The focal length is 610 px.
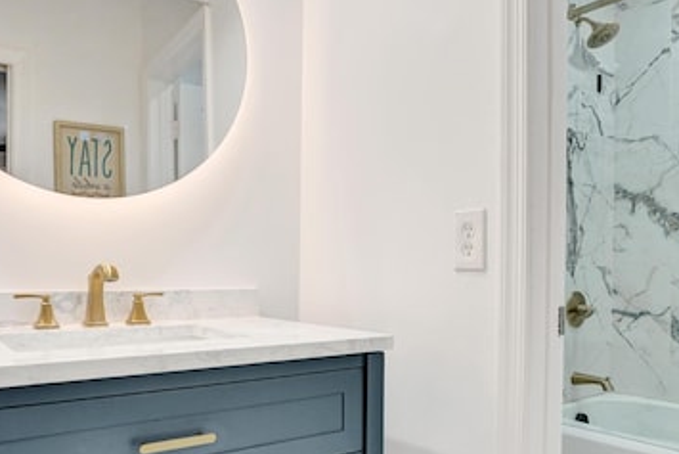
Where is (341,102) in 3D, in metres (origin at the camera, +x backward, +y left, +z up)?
(-1.70, 0.00, 0.34)

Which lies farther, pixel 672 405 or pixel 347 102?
pixel 672 405

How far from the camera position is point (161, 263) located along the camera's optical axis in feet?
5.11

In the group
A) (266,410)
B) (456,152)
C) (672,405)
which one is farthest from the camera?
(672,405)

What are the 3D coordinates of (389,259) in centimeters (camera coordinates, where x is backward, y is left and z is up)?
(-152, -12, -8)

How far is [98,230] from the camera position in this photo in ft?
4.84

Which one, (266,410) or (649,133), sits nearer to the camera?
(266,410)

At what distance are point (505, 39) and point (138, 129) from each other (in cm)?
92

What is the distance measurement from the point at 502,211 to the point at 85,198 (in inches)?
38.5

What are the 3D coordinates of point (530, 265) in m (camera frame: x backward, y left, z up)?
(-1.19, -0.37, -0.08)

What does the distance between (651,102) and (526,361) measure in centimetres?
188

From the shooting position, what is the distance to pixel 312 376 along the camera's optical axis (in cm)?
113

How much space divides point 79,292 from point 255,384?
1.99 feet

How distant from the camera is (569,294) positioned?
2518 mm

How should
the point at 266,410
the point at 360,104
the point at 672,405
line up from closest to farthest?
the point at 266,410 → the point at 360,104 → the point at 672,405

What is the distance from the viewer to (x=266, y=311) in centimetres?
175

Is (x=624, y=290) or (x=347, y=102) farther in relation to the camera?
(x=624, y=290)

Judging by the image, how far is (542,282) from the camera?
3.92 feet

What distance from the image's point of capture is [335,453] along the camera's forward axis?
1154 millimetres

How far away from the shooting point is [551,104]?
48.4 inches

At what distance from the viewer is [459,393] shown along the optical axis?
1.31 m

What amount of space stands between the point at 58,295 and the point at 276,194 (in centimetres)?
66

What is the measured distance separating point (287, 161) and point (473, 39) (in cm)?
68
